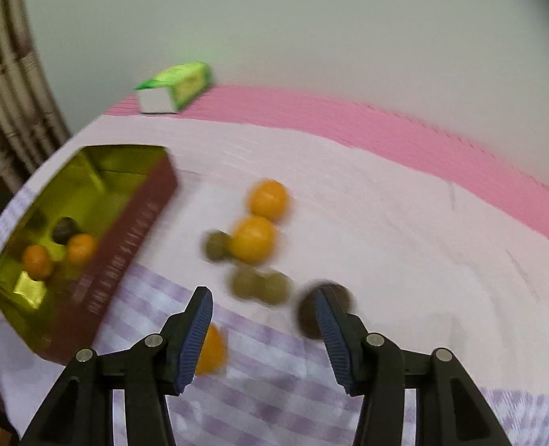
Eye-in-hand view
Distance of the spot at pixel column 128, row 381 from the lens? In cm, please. 5.0cm
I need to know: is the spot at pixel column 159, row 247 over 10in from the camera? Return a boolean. false
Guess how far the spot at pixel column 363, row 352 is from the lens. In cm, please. 7.2cm
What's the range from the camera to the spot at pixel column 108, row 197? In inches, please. 10.1in
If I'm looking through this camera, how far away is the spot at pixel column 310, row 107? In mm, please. 372mm
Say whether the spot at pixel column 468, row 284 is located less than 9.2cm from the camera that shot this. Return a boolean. false
